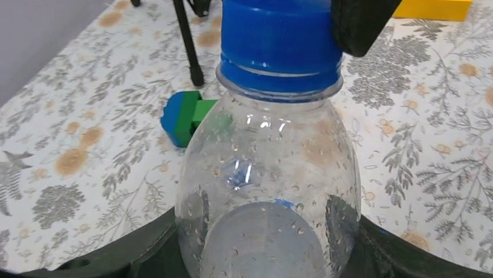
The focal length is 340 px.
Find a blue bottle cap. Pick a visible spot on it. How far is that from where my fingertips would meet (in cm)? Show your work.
Where the fingertips would meet: pixel (267, 202), depth ≈ 14.9 cm
Blue bottle cap: pixel (276, 31), depth ≈ 6.9 cm
Ahead = object depth − fingertip depth = 6.9 − 14.9 = -8.0 cm
Right of the fingertips ≈ 0.2 cm
Down from the fingertips ≈ -4.4 cm
Distance = √(ahead² + right² + down²) = √((-8.0)² + 0.2² + (-4.4)²) = 9.1 cm
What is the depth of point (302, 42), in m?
0.070
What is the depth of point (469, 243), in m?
0.314
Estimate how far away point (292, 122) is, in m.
0.083
